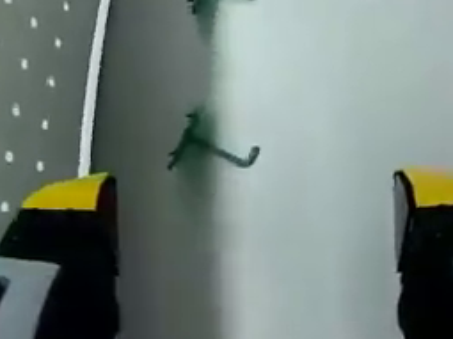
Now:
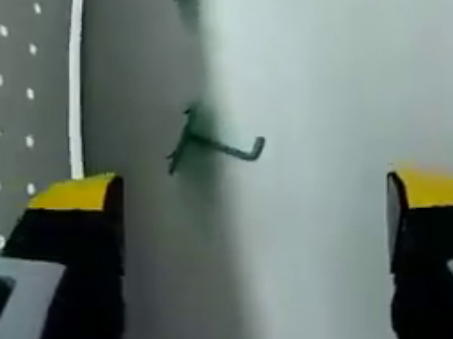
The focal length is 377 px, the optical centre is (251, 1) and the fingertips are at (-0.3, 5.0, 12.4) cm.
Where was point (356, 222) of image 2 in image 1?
[352, 230]
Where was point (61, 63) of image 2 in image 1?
[79, 84]
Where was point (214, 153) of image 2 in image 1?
[212, 156]
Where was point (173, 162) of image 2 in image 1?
[173, 159]
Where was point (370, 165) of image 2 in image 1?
[363, 181]
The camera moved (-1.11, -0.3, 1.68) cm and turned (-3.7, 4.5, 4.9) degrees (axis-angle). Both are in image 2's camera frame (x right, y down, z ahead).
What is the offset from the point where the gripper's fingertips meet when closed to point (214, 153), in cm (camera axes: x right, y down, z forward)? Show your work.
Match in image 1: (212, 156)
Lens distortion: too large to triangulate
Estimated depth ≈ 19.4 cm
Right of the camera ≈ -2.0 cm
Down from the camera ≈ 8.3 cm
From the fingertips = (right, down, depth) - fingertips = (-2.0, 8.3, 19.4) - (-0.3, 5.0, 12.4) = (-1.7, 3.3, 7.0) cm
Would the fingertips close on that exact spot? no
